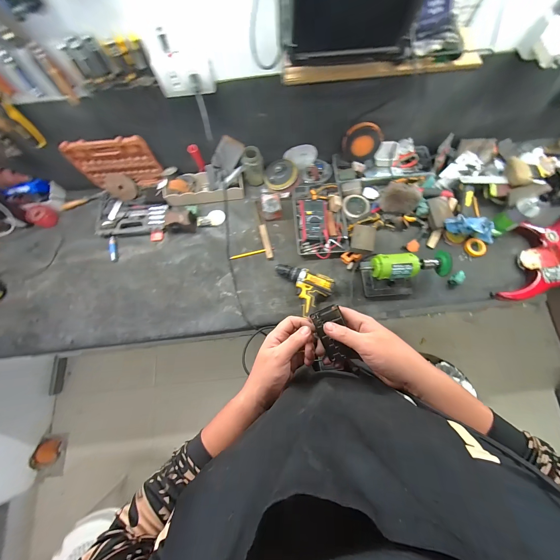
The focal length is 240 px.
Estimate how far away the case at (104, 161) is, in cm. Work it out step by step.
Edge pixels: (59, 145), (161, 175)
True size ≈ 36.5 cm
Size in the image = √((161 - 59)² + (175 - 145)²) = 106 px
Depth = focal length · true size / size in the image = 240 · 36.5 / 106 = 82.6 cm
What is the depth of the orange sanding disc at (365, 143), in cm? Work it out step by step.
Edge pixels: (341, 140), (383, 140)
True size ≈ 14.0 cm
Size in the image = 383 - 341 = 42 px
Depth = focal length · true size / size in the image = 240 · 14.0 / 42 = 80.0 cm
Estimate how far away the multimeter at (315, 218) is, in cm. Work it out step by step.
Edge pixels: (313, 199), (313, 242)
True size ≈ 14.6 cm
Size in the image = 242 - 199 = 43 px
Depth = focal length · true size / size in the image = 240 · 14.6 / 43 = 81.5 cm
